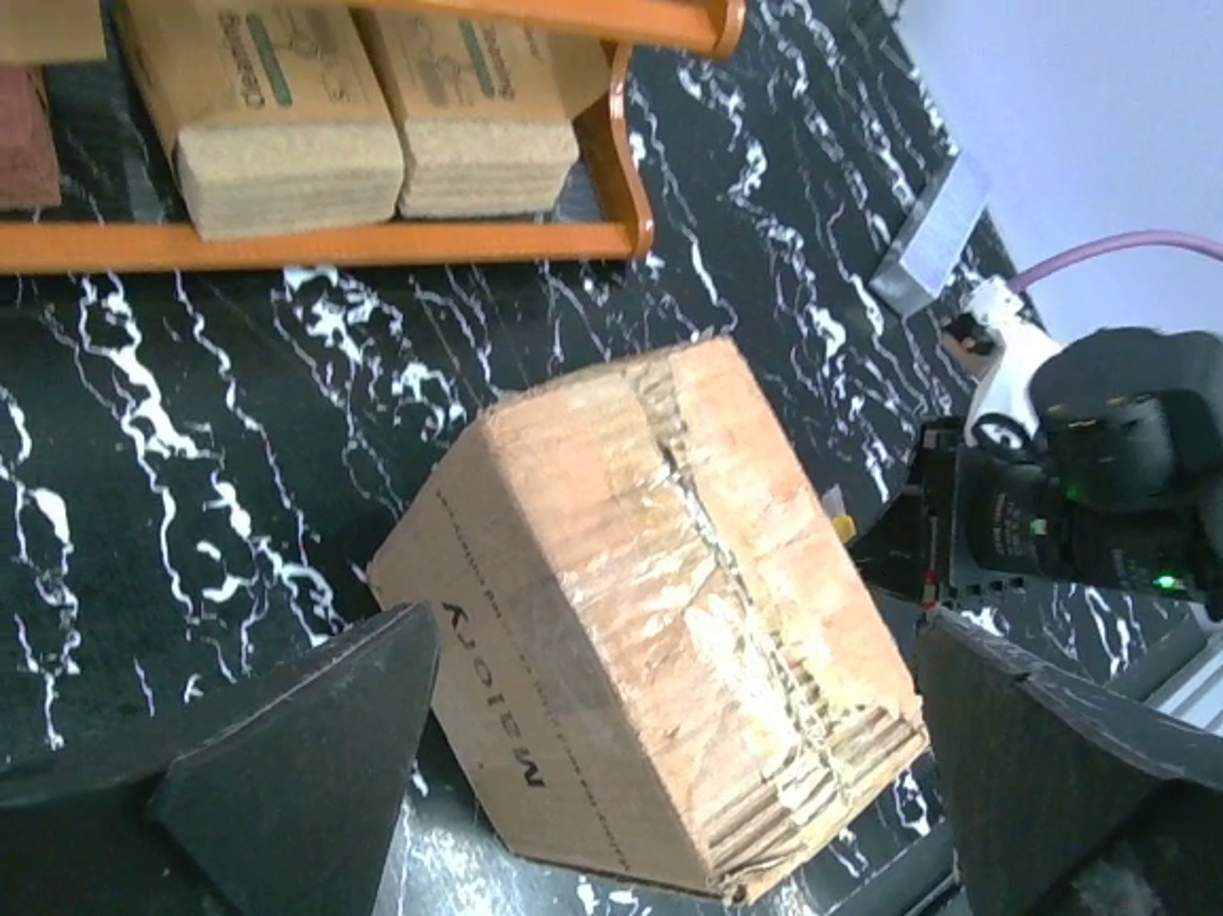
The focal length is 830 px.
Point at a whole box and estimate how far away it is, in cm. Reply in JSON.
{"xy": [675, 700], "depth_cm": 24.7}
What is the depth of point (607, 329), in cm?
53.6
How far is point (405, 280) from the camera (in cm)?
48.0
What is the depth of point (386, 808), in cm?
12.6
